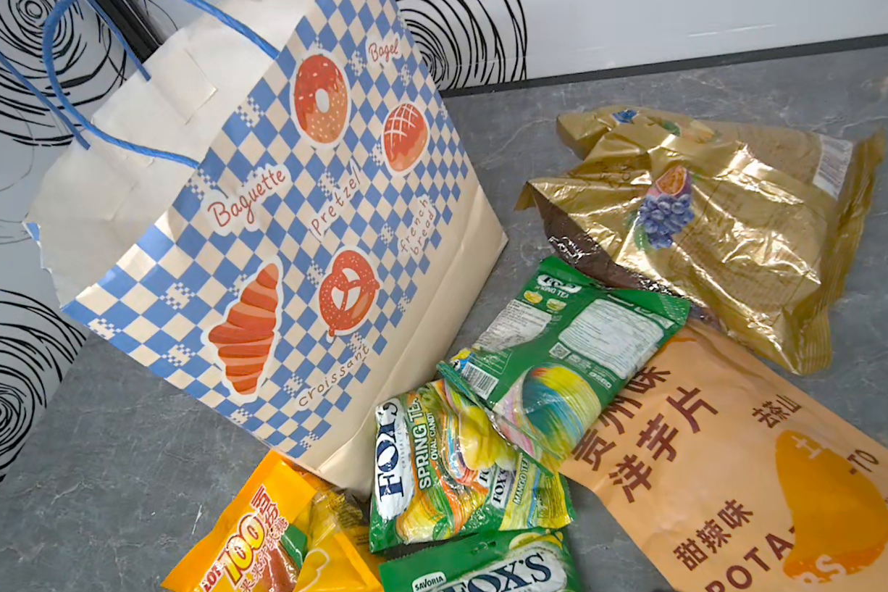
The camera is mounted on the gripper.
toward the green snack pack near (572, 337), the camera-relative depth direction for the orange-tan pouch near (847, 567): farther
Horizontal move in the image needed to bring the cream checkered paper bag near (282, 274) to the green snack pack near (572, 337): right.
The orange-tan pouch sits, compared with the green snack pack near (572, 337), to the right in the photo.
Left/right direction to push the green snack pack near (572, 337) to the gold foil pack near (722, 213): right.
Looking at the image, the green snack pack near (572, 337) is positioned relative to the gold foil pack near (722, 213) in this vertical direction: down.
The vertical direction in the picture that takes the green snack pack near (572, 337) to the orange-tan pouch is down.
